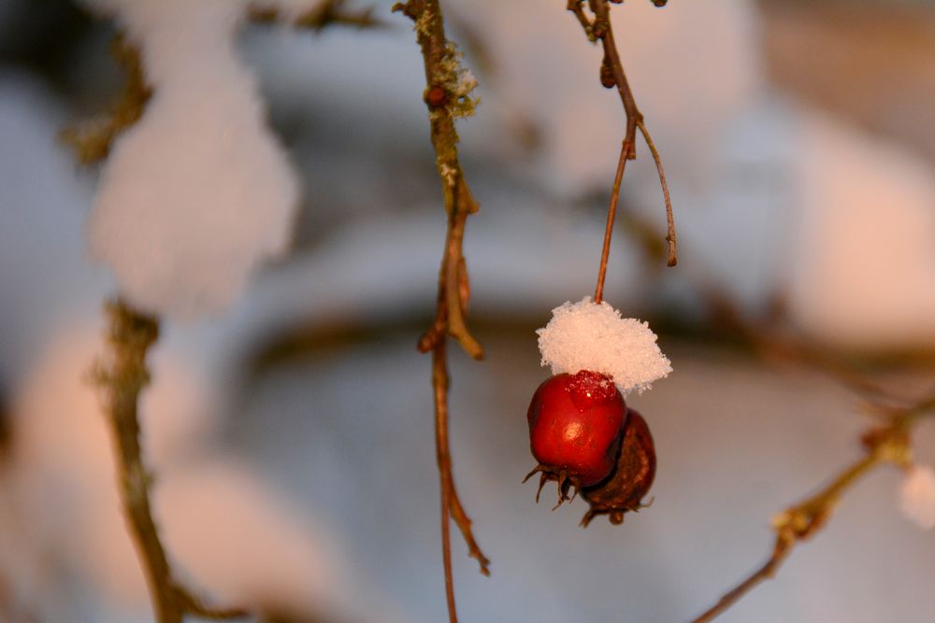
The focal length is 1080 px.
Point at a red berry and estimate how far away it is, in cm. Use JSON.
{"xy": [576, 429], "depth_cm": 9.2}
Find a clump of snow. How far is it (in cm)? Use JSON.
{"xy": [602, 345], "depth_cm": 9.4}
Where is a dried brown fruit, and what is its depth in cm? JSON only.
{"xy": [625, 475], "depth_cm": 9.9}
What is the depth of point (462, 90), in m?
0.090
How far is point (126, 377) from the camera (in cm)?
11.2
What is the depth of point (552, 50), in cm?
14.9
